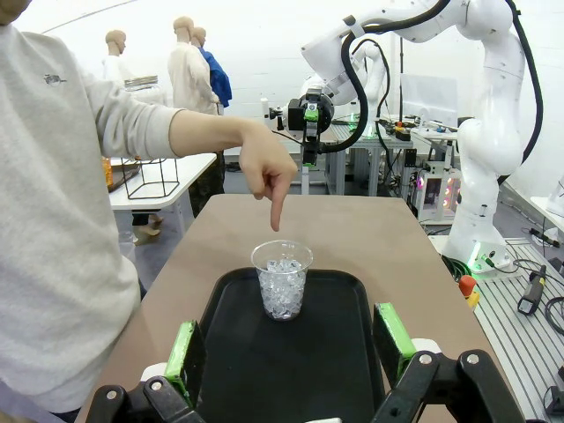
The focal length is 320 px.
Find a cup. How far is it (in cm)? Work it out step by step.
Position in the image: (280, 262)
Edge pixels: (282, 240), (282, 320)
Size in the image = 320 - 240 = 80 px
True size ≈ 12.8 cm
Distance = focal length * true size / size in the image = 320 * 12.8 / 80 = 51.2 cm
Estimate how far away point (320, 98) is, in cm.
55.5
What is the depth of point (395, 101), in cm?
312.5
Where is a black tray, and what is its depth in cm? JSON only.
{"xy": [304, 369], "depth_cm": 41.1}
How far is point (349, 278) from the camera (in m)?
0.58
